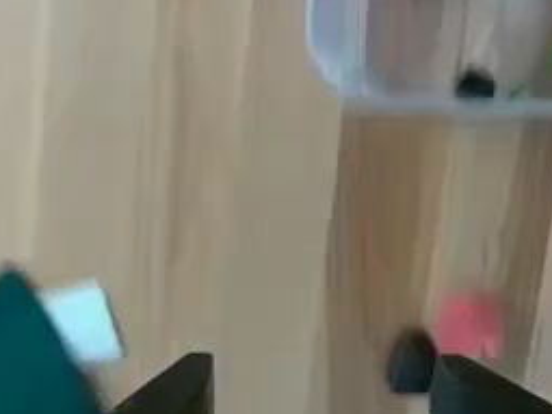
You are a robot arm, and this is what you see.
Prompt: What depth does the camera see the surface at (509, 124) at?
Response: 27.8 cm

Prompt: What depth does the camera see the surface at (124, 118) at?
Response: 30.9 cm

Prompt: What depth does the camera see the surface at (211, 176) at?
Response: 30.2 cm

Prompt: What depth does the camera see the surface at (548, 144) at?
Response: 27.5 cm

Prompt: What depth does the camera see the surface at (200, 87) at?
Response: 30.2 cm

